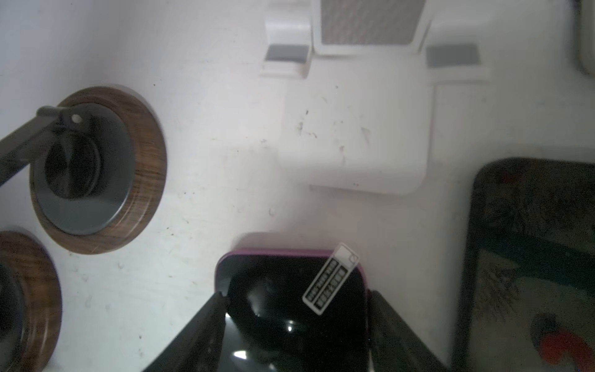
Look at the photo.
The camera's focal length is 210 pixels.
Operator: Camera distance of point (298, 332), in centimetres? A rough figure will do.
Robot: Roughly 9cm from the viewpoint.
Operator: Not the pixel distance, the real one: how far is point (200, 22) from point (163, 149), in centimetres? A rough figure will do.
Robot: Best guess: 7cm.
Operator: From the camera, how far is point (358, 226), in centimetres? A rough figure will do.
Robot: 10cm.
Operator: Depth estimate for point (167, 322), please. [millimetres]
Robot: Close to 116mm.
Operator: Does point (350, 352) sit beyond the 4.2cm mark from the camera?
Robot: Yes.
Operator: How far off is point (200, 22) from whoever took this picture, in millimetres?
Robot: About 121mm.
